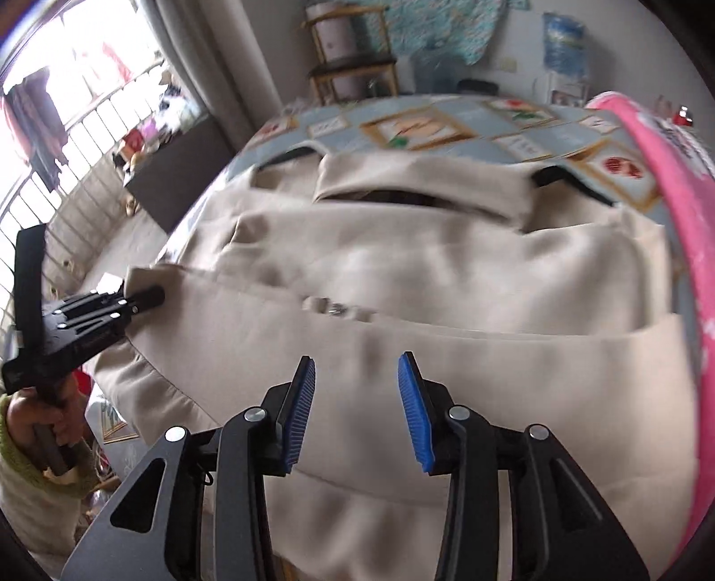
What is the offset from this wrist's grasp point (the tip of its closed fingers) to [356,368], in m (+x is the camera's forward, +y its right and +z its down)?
(0.009, 0.000, 0.000)

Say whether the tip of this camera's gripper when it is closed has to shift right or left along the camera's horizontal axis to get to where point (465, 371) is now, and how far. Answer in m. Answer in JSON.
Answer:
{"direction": "right", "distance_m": 0.053}

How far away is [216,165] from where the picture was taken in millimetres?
1237

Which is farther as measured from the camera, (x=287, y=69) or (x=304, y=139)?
(x=287, y=69)

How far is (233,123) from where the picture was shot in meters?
1.218

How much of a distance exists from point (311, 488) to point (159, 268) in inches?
9.16

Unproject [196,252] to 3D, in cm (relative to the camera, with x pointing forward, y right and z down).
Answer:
(25.2, -16.5, -4.6)

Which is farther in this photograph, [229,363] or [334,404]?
[229,363]

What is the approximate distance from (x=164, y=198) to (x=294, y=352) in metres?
1.469

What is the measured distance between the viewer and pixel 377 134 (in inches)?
12.89

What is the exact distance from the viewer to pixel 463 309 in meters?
0.160

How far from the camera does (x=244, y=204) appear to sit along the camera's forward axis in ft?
0.906

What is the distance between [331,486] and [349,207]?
196 millimetres

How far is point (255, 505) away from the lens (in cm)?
4.3

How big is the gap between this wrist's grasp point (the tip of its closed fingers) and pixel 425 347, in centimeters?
3.7

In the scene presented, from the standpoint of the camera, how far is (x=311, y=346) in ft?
0.499

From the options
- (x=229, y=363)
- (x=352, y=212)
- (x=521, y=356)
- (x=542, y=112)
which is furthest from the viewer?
(x=542, y=112)

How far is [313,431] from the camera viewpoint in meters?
0.130

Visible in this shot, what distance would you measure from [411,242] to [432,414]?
0.141m

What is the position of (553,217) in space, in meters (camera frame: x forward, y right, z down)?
(0.187, 0.173, -0.068)

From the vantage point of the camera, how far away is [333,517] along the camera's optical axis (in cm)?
10.3

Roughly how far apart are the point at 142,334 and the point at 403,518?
0.253 meters

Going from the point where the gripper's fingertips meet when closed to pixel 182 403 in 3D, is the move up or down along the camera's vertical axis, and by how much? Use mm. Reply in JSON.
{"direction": "down", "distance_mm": 38}

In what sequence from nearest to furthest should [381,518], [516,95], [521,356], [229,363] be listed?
1. [381,518]
2. [521,356]
3. [229,363]
4. [516,95]

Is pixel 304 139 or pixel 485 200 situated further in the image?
pixel 304 139

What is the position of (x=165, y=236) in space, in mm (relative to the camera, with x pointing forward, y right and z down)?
(1245, -1053, -336)

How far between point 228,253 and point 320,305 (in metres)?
0.112
